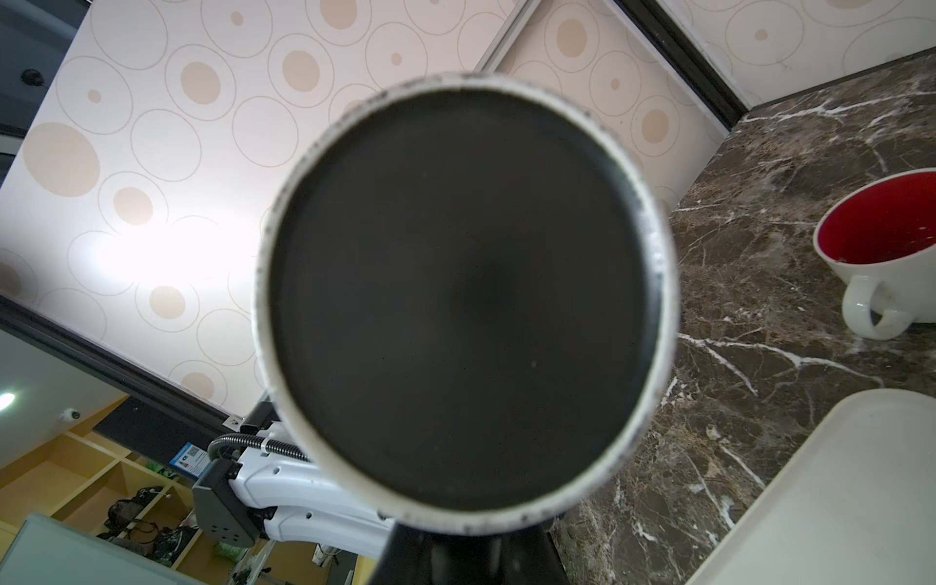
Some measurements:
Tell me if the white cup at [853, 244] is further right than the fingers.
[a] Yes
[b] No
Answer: [a] Yes
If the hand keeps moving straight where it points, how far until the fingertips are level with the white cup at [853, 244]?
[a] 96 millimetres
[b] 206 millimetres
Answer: [b] 206 millimetres
